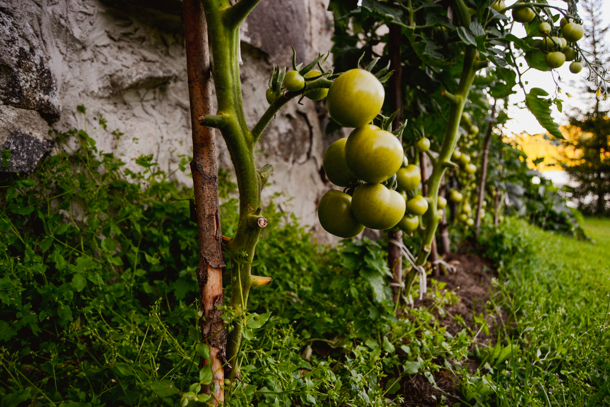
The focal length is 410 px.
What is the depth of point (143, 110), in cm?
95.8
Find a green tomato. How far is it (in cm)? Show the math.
Position in the image: (373, 154)
Edge pixels: (350, 135), (395, 172)
Size in the image = √((395 - 350)² + (172 - 135)²) = 58 px
Physical size ≈ 6.3 cm
Distance = focal length · physical size / size in the image = 410 · 6.3 / 58 = 44.5 cm
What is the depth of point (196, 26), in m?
0.497
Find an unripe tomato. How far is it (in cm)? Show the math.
Position in the image: (355, 98)
Edge pixels: (335, 121), (374, 75)
Size in the image = √((374 - 335)² + (121 - 75)²) = 60 px
Physical size ≈ 6.3 cm
Distance = focal length · physical size / size in the image = 410 · 6.3 / 60 = 43.0 cm
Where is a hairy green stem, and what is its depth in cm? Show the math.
Position in the image: (446, 154)
Edge pixels: (407, 293), (461, 0)
Size in the image = √((461 - 407)² + (293 - 0)²) = 298 px
Physical size ≈ 59.7 cm
Distance = focal length · physical size / size in the image = 410 · 59.7 / 298 = 82.1 cm
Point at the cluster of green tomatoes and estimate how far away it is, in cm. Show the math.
Position in the image: (367, 165)
Edge pixels: (351, 70), (379, 229)
Size in the image = √((379 - 351)² + (229 - 70)²) = 161 px
Physical size ≈ 18.1 cm
Distance = focal length · physical size / size in the image = 410 · 18.1 / 161 = 46.1 cm
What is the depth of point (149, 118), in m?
0.967
